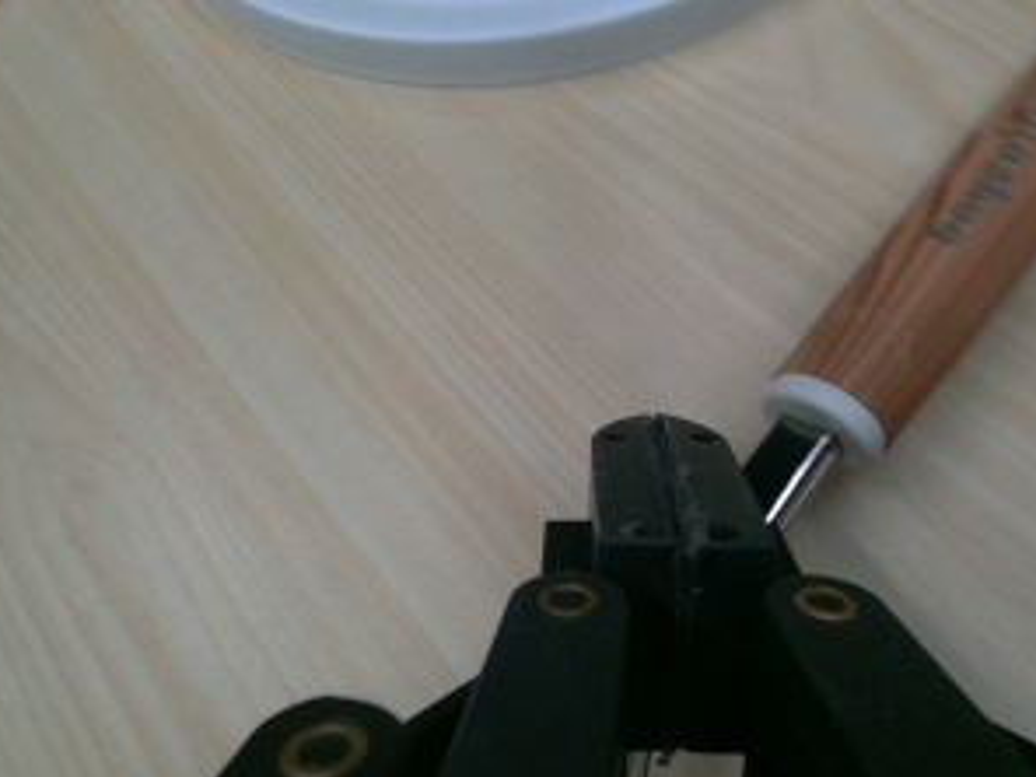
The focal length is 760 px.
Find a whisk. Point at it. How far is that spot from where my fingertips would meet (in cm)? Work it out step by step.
Where the fingertips would meet: pixel (636, 464), depth ≈ 11.2 cm
Whisk: pixel (992, 218), depth ≈ 12.6 cm
Ahead = object depth - fingertip depth = 12.6 - 11.2 = 1.4 cm
Right of the fingertips ≈ 6.0 cm
Down from the fingertips ≈ -4.0 cm
Distance = √(ahead² + right² + down²) = √(1.4² + 6.0² + (-4.0)²) = 7.3 cm
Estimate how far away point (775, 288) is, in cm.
14.3
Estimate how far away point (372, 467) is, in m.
0.138
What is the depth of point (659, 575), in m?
0.076
